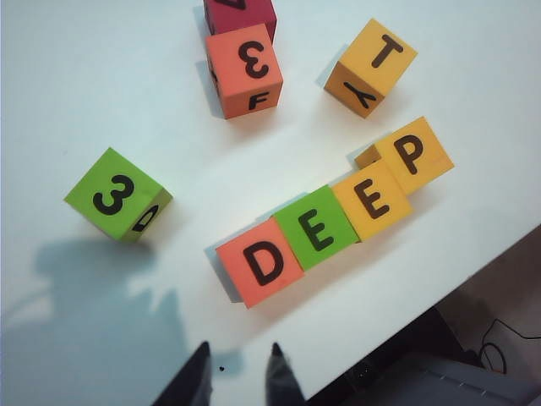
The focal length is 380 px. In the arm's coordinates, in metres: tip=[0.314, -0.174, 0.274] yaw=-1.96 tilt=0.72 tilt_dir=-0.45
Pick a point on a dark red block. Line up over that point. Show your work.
Dark red block: pixel (241, 13)
Where the gripper would land: (247, 308)
Offset right in the picture: about -0.016 m
Offset up in the picture: about 0.233 m
Picture right, in the arm's axes = (cos(yaw), sin(yaw)) = (cos(-1.96), sin(-1.96)) = (-0.379, -0.925)
Picture up, in the arm's axes = (-sin(yaw), cos(yaw)) = (0.925, -0.379)
Move = offset right * picture right + offset up * picture up = -0.016 * (-0.379, -0.925) + 0.233 * (0.925, -0.379) = (0.222, -0.074) m
Goal = tip + move = (0.314, -0.174) + (0.222, -0.074) = (0.536, -0.248) m
Distance to move = sqrt(0.222^2 + (-0.074)^2) = 0.234 m
Lined up before moving (within 0.02 m)? 0.234 >= 0.02, so no
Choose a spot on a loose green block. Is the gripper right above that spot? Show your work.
Loose green block: pixel (119, 194)
Where the gripper would land: (247, 308)
Offset right in the picture: about -0.097 m
Offset up in the picture: about 0.080 m
Picture right, in the arm's axes = (cos(yaw), sin(yaw)) = (cos(-1.96), sin(-1.96)) = (-0.379, -0.925)
Picture up, in the arm's axes = (-sin(yaw), cos(yaw)) = (0.925, -0.379)
Move = offset right * picture right + offset up * picture up = -0.097 * (-0.379, -0.925) + 0.080 * (0.925, -0.379) = (0.111, 0.059) m
Goal = tip + move = (0.314, -0.174) + (0.111, 0.059) = (0.425, -0.115) m
Distance to move = sqrt(0.111^2 + 0.059^2) = 0.126 m
Lined up (within 0.02 m)? 0.126 >= 0.02, so no
